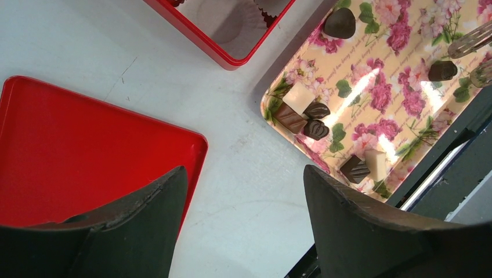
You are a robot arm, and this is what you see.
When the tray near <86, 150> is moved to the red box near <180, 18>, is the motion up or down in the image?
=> Up.
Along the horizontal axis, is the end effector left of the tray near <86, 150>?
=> No.
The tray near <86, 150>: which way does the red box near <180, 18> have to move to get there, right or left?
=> Left.
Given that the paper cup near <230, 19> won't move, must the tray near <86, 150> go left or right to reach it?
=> Right.
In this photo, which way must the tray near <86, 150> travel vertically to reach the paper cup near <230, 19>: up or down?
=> Up.
